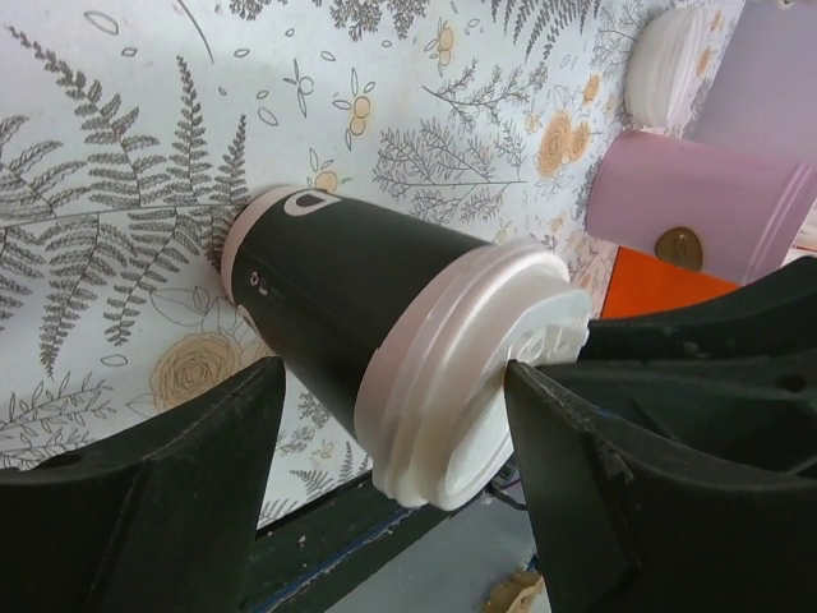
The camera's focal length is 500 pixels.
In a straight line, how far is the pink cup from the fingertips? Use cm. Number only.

35.8

